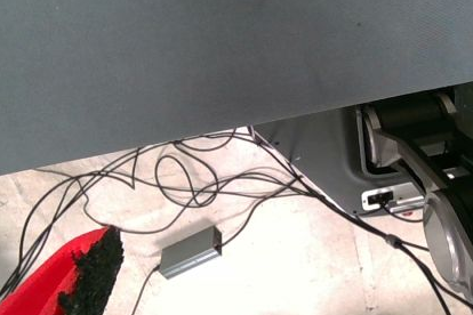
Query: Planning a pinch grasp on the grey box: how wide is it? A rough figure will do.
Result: ~0.1 m
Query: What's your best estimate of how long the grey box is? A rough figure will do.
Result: ~0.2 m
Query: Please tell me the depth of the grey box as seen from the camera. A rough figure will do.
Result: ~1.4 m
